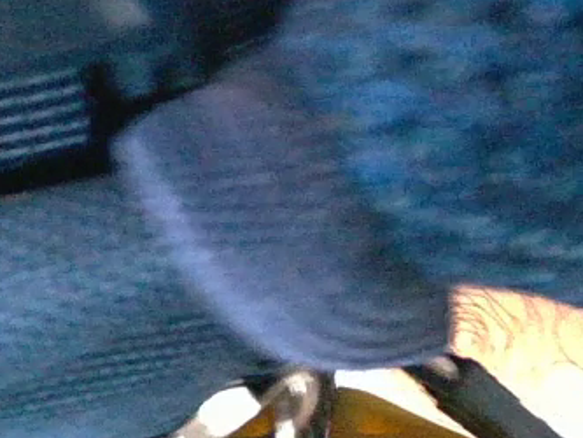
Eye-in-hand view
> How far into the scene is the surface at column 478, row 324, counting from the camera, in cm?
The depth is 15.4 cm.
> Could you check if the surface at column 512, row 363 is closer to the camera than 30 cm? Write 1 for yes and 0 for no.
1
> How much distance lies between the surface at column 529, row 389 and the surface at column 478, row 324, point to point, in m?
About 0.018 m, straight-line.
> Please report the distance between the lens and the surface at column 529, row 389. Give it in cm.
The camera is 14.2 cm from the surface at column 529, row 389.
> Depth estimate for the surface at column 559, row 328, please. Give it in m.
Looks like 0.142 m.
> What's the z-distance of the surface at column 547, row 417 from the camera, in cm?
13.8 cm or so.
